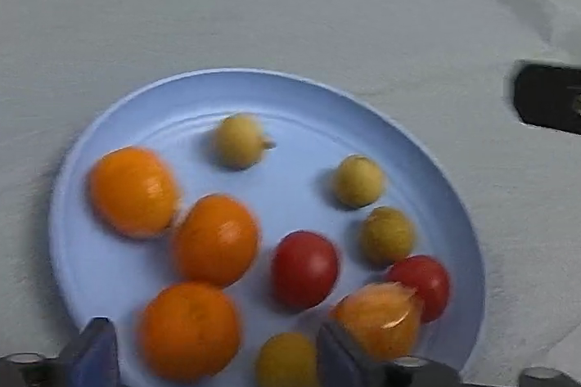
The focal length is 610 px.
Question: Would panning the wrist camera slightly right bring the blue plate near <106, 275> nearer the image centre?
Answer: no

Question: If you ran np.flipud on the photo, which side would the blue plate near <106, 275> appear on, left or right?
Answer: left

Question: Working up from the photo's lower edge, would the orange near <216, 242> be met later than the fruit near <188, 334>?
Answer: yes

